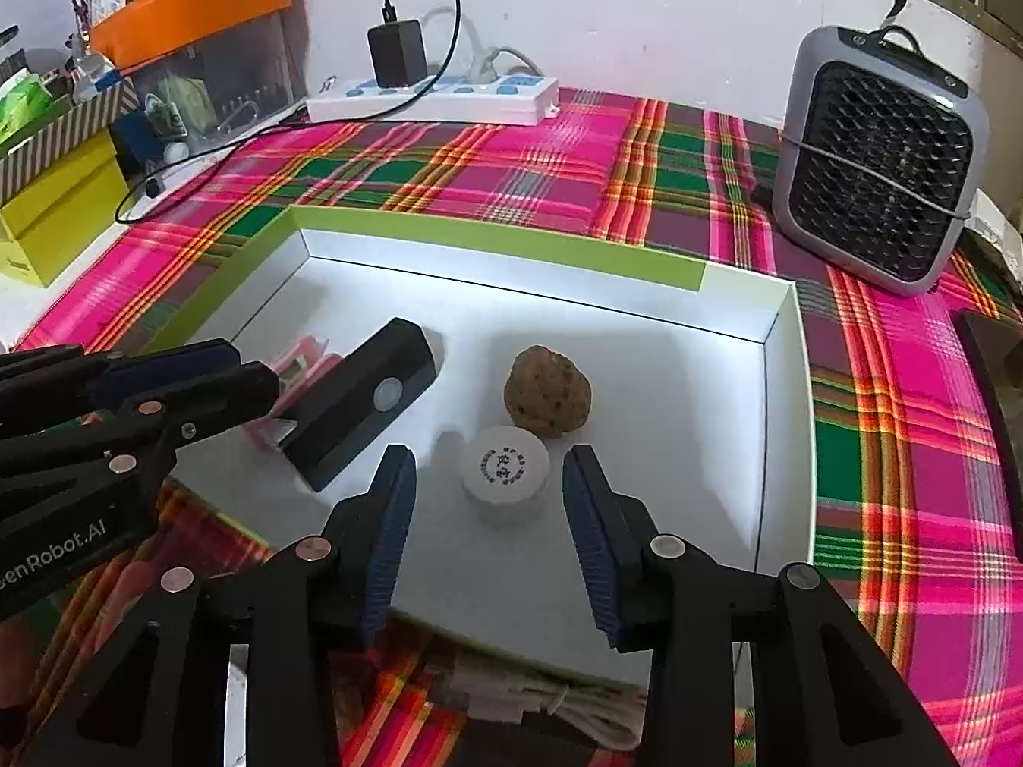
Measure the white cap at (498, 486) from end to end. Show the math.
True size: about 3.0 cm
Opposite edges: (488, 521), (516, 428)
Size in pixels = sqrt((516 - 488)^2 + (521 - 428)^2) = 97 px
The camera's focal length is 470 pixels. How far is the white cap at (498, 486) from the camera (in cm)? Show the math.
Depth = focal length * true size / size in pixels = 470 * 3.0 / 97 = 14.5 cm
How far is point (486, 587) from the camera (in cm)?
12.6
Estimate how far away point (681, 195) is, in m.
0.269
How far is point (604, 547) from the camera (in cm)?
8.1
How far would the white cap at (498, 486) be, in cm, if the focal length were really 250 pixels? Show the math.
Depth = focal length * true size / size in pixels = 250 * 3.0 / 97 = 7.7 cm
